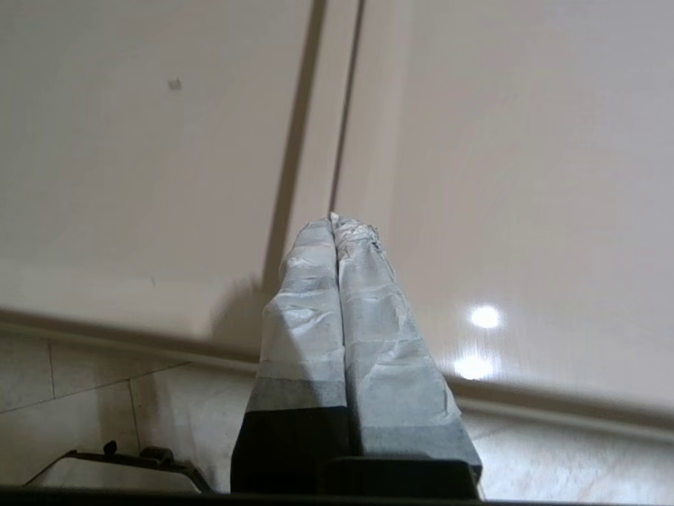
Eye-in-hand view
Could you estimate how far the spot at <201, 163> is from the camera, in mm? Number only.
219

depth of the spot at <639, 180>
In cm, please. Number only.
22.7

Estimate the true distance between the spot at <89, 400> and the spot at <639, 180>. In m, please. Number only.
0.935

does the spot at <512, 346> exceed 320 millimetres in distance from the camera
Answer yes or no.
no

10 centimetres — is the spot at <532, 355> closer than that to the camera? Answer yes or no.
no

